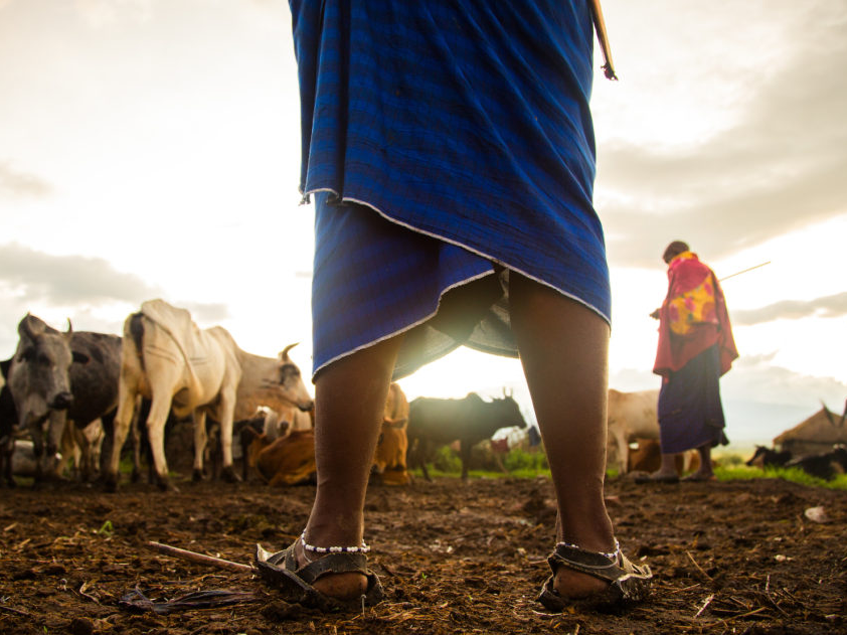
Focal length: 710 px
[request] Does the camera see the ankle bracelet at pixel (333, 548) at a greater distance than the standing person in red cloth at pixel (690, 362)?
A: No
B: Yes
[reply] A
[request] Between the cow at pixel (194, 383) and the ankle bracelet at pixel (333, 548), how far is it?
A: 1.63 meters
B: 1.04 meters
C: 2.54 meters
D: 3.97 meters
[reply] D
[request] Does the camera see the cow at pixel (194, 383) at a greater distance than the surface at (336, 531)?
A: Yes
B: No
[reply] A
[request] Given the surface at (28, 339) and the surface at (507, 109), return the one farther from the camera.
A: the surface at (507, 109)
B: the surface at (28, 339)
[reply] B
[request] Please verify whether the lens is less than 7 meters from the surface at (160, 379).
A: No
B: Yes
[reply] B
